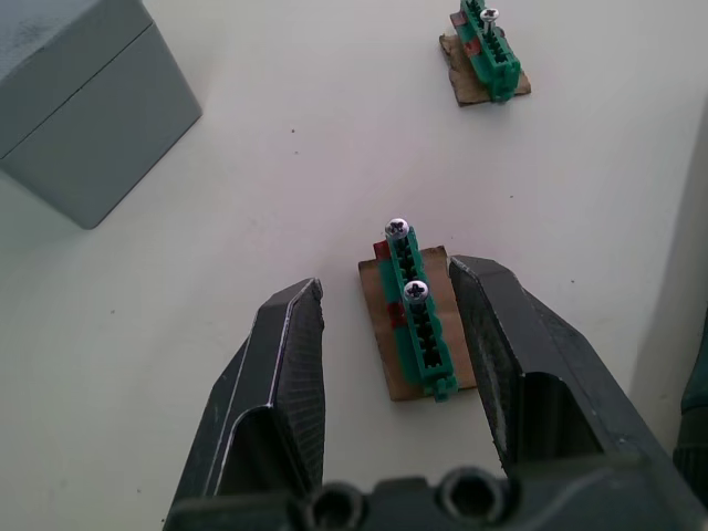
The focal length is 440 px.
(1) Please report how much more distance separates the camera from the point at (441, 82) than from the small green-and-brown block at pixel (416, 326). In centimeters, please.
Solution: 6
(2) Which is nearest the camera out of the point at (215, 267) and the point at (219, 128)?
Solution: point at (215, 267)
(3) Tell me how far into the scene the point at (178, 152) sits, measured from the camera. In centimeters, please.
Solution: 16
